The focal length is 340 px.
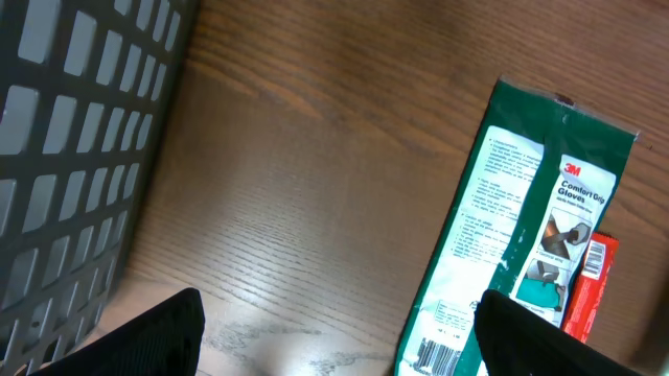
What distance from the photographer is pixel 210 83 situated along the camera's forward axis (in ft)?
0.94

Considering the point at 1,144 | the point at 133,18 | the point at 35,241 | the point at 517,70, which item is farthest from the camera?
the point at 517,70

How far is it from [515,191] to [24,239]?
0.33 meters

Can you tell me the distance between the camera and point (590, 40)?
0.29 m

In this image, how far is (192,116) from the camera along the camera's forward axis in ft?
0.94

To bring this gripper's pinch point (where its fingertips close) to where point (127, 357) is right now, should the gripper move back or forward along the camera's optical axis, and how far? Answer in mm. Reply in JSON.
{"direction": "back", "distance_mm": 30}

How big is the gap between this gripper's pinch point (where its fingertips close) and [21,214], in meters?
0.14

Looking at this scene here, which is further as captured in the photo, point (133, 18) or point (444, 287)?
point (444, 287)

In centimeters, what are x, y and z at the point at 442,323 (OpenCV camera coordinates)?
(9.4, 12.0, 30.0)

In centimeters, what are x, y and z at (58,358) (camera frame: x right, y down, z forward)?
(-18.1, 11.0, 21.8)

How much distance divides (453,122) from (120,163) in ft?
0.84

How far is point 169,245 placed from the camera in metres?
0.30

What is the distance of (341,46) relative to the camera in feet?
0.94

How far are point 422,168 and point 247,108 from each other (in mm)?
160

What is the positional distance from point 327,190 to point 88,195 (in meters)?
0.17

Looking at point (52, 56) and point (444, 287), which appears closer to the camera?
point (52, 56)

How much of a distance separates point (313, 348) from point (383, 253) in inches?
4.30

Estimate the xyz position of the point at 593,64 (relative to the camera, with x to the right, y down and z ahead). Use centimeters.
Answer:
(22.6, -11.0, 29.7)

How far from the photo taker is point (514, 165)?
0.29 m

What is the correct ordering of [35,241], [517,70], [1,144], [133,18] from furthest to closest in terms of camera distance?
[517,70] > [133,18] > [35,241] > [1,144]

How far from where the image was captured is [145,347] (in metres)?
0.07

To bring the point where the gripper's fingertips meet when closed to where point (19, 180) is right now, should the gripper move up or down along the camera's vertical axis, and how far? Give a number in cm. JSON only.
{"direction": "up", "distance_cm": 3.7}

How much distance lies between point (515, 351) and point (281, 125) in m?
0.25

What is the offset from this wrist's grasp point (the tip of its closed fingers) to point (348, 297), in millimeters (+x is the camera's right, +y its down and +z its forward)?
(11, 65, 212)

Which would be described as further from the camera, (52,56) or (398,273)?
(398,273)

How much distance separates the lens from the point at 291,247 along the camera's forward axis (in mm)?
301

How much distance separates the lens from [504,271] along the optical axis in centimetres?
29.4
